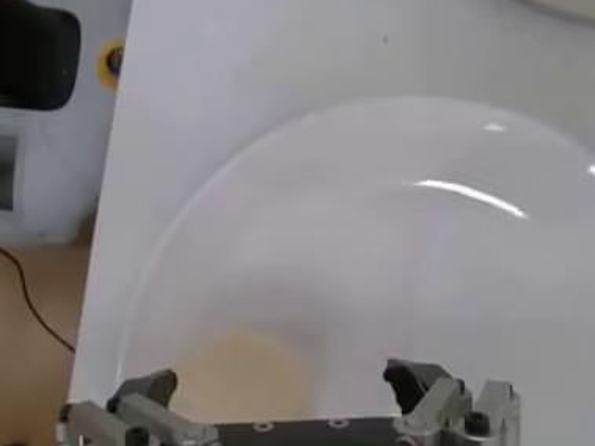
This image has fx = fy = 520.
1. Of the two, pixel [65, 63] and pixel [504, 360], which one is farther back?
pixel [65, 63]
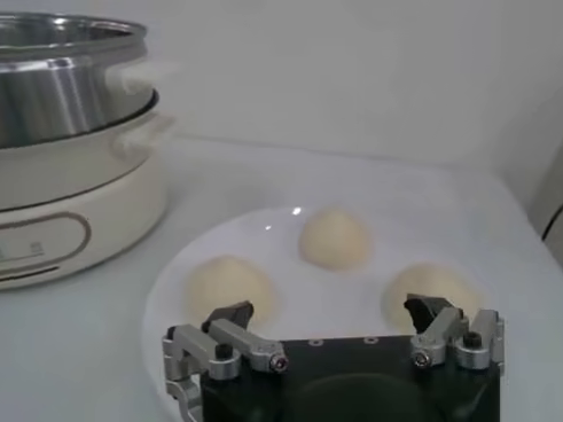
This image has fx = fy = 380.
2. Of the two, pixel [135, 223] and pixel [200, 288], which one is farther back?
pixel [135, 223]
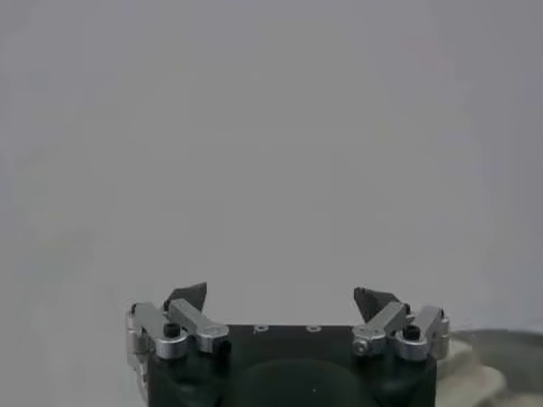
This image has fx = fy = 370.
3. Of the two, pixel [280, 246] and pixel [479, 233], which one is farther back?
pixel [479, 233]
